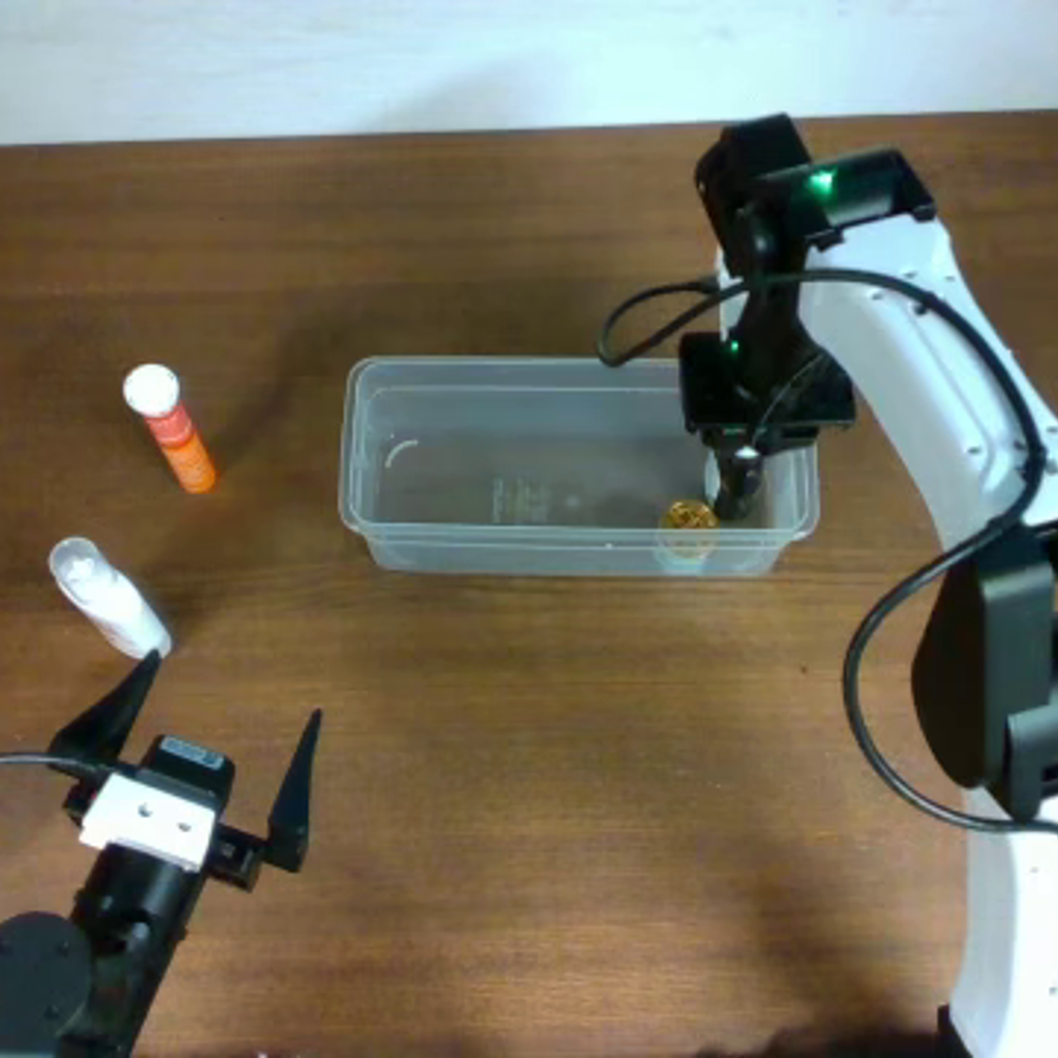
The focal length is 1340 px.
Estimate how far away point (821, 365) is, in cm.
75.5
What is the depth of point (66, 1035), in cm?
58.8
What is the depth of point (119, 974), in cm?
63.0
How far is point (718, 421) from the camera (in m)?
0.798
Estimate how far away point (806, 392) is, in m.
0.783
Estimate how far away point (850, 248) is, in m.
0.617
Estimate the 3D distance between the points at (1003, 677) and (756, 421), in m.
0.302
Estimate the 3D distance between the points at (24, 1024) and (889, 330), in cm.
48.4
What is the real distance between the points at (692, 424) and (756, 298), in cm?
12.9
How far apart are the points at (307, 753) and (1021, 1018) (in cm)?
38.3
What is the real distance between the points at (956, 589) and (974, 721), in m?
0.058
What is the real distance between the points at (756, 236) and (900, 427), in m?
0.121
